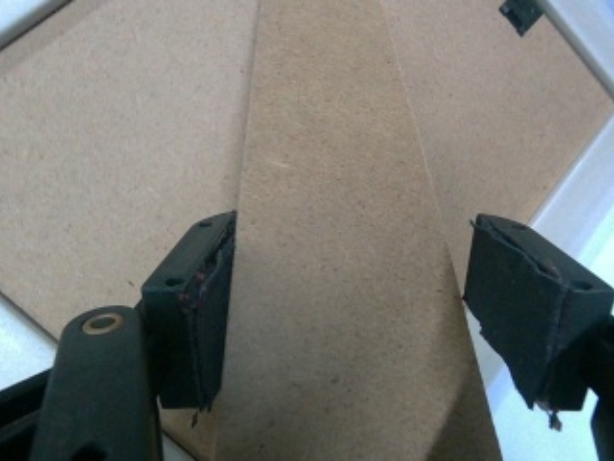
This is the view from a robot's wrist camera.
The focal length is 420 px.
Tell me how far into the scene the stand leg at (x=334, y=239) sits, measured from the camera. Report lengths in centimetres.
9.4 cm.

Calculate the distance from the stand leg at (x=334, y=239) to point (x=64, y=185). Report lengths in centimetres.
9.5 cm.

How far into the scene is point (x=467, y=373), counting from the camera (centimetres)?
8.0 cm.

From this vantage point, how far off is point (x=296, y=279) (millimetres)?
88 mm.

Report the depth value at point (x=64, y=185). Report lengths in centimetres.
13.5 cm.

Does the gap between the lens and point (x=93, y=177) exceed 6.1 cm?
Yep.

